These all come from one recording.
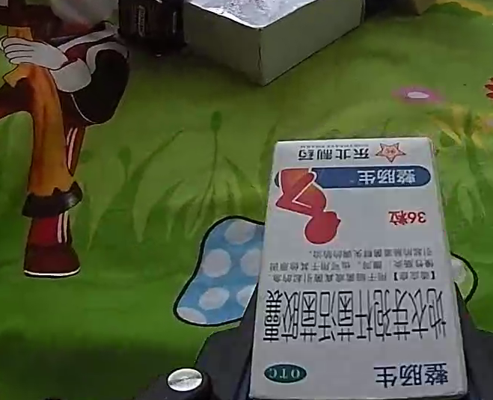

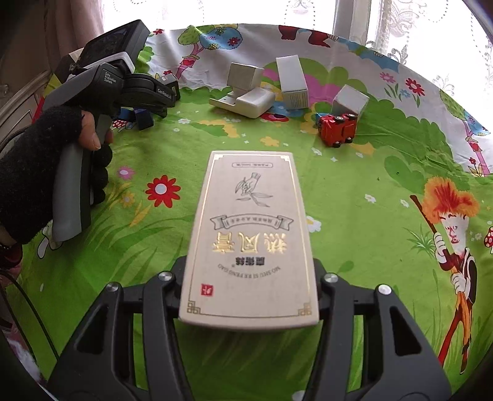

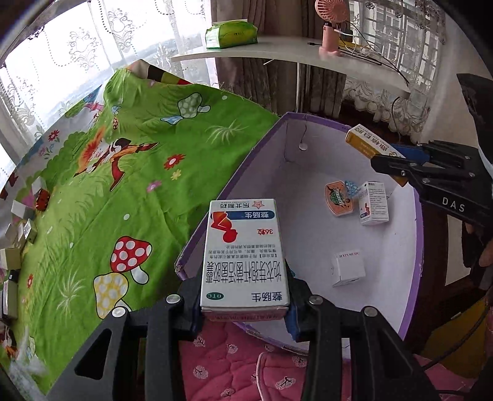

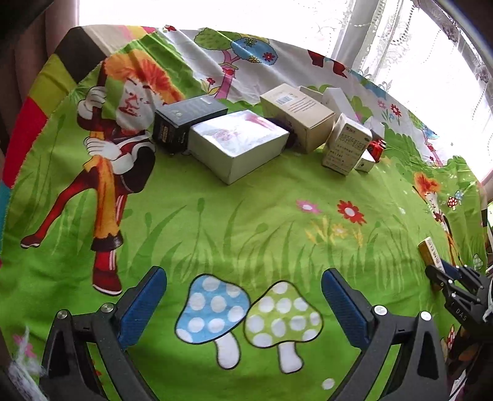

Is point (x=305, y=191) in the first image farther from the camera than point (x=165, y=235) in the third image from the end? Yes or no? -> No
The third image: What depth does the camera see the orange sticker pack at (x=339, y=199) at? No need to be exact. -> 31 cm
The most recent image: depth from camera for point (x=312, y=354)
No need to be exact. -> 10 cm
